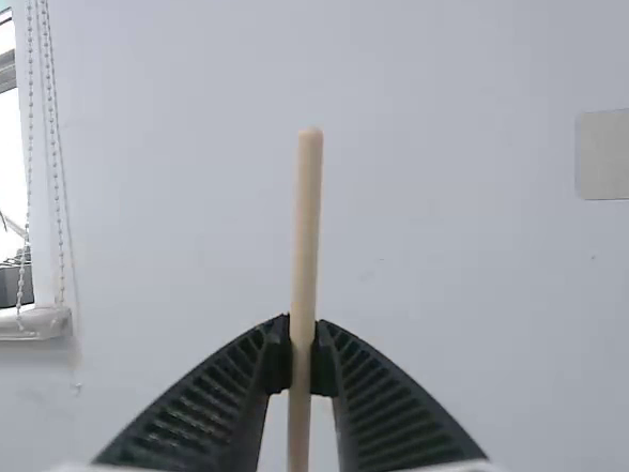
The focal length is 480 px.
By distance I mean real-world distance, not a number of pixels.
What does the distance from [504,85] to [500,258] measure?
11.9cm

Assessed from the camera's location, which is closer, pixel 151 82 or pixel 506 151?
pixel 506 151

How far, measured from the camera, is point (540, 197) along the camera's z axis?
321 mm

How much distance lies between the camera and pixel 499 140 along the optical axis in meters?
0.33

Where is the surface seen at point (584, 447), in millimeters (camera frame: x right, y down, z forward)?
(186, 146, 325)

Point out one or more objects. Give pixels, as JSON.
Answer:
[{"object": "upright chopstick", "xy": [308, 223]}]

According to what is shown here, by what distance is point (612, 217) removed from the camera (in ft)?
0.99

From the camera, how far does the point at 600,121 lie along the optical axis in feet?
0.97

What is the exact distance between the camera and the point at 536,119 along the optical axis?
0.32 meters

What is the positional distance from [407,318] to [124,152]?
12.19 inches

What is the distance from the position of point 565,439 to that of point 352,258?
198 millimetres

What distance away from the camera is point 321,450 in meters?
0.42

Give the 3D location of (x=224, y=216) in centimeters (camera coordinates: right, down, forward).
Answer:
(-8.1, -1.7, 43.6)

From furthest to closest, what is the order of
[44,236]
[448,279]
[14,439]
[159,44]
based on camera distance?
[14,439] → [44,236] → [159,44] → [448,279]

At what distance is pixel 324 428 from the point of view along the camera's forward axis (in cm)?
41.5

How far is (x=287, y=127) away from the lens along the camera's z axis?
1.311ft

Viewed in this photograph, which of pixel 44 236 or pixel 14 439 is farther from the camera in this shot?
pixel 14 439

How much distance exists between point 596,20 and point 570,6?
0.061 ft
